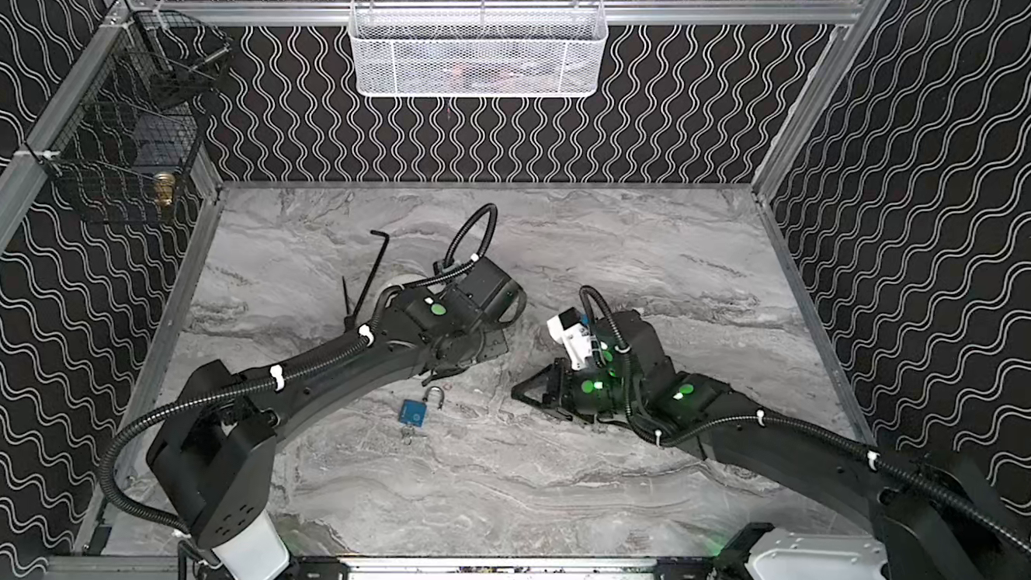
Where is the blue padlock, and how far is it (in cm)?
(411, 411), 91.2 cm
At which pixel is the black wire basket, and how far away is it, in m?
(134, 137), 0.924 m
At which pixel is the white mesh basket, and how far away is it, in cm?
(407, 54), 104.6 cm
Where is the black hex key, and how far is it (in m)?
(377, 261), 1.095 m
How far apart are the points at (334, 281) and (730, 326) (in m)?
0.712
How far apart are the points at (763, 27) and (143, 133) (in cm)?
103.6
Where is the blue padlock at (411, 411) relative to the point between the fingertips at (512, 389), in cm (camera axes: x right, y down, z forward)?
-14.8, 6.0, 10.1
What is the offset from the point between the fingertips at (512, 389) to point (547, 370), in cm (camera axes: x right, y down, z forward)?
4.3, -3.6, -4.6
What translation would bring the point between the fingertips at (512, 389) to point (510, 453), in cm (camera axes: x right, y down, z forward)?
0.4, 11.3, 6.4
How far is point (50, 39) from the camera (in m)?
0.782
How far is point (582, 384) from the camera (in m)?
0.723
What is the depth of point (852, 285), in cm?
97.5
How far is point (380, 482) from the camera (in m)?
0.851
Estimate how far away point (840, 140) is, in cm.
101.2
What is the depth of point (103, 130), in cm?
90.3
